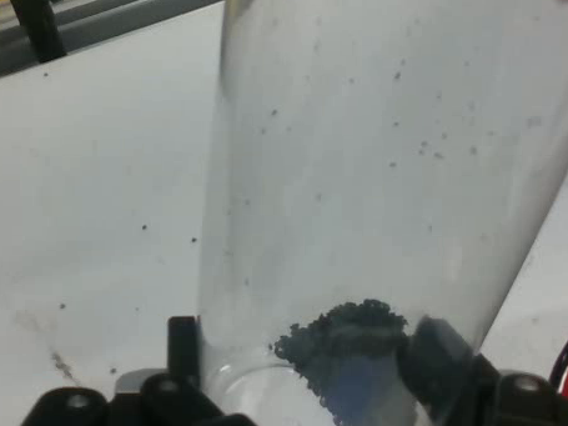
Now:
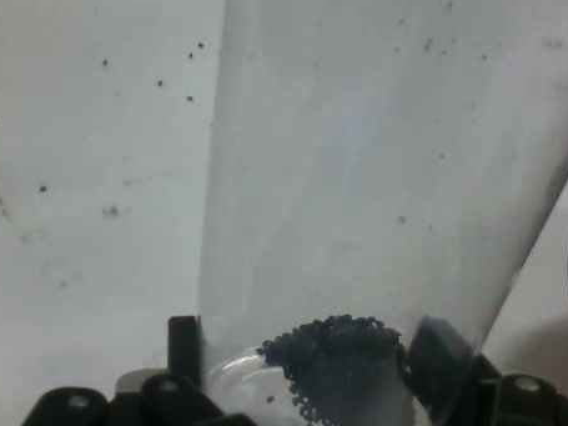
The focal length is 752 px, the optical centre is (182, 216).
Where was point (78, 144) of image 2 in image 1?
[135, 318]
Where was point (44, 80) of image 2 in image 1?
[97, 257]
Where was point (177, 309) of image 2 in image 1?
out of view
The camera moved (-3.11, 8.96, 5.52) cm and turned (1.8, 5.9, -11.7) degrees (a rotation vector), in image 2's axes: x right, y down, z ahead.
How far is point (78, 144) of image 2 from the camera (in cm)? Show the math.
Match in image 1: (135, 318)
Lens distortion: small
With the camera's turn undone = (135, 318) rotated by (-1.8, -5.9, 11.7) degrees = (34, 324)
Parallax in y = 324 - 144 = 180 px
Pixels from centre = 324 - 216 = 108 px
Depth = (focal length * move down - pixels from centre * move ahead) / parallax = (752 * 8.96 - 108 * 5.52) / 180 = (6737.92 - 596.16) / 180 = 6141.76 / 180 = 34.1 cm
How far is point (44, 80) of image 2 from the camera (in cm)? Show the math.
Match in image 1: (97, 257)
Lens distortion: small
With the camera's turn undone = (97, 257) rotated by (-1.8, -5.9, 11.7) degrees = (8, 255)
Parallax in y = 255 - 80 = 175 px
Pixels from centre = 255 - 216 = 39 px
Depth = (focal length * move down - pixels from centre * move ahead) / parallax = (752 * 8.96 - 39 * 5.52) / 175 = (6737.92 - 215.28) / 175 = 6522.64 / 175 = 37.3 cm
